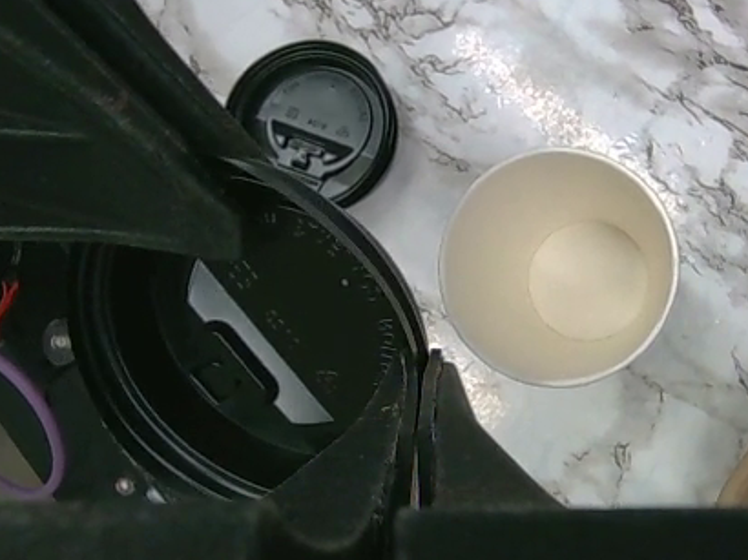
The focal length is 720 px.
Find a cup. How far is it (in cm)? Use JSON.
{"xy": [557, 258], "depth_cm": 37.5}
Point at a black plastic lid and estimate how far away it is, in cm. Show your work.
Position in the image: (311, 101)
Edges: (264, 57), (382, 175)
Size in the image = √((382 − 264)² + (175 − 57)²) = 167 px
True size ≈ 9.3 cm
Depth = focal length × true size ÷ size in the image = 720 × 9.3 ÷ 167 = 40.1 cm
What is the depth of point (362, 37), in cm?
41.4
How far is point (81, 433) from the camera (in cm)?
45.2
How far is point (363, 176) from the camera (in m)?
0.38
